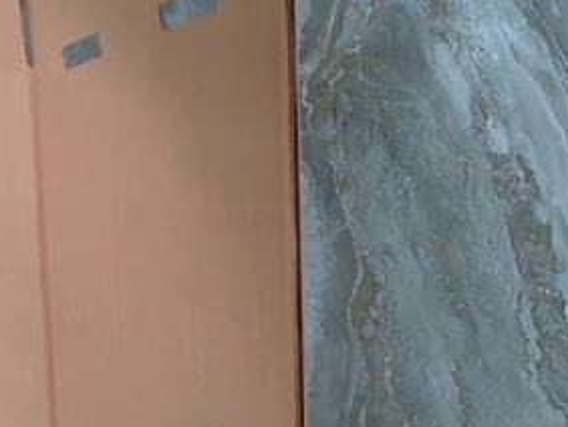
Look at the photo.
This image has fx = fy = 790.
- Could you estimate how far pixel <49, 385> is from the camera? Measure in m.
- About 0.202 meters from the camera.
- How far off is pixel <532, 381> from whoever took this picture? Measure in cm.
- 32.0 centimeters or so.
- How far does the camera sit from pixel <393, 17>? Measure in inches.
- It's 13.1 inches away.
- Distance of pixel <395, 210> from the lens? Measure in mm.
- 306 millimeters or so.
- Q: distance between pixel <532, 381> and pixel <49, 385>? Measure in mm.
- They're about 203 millimeters apart.
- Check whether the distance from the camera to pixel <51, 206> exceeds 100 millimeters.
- Yes
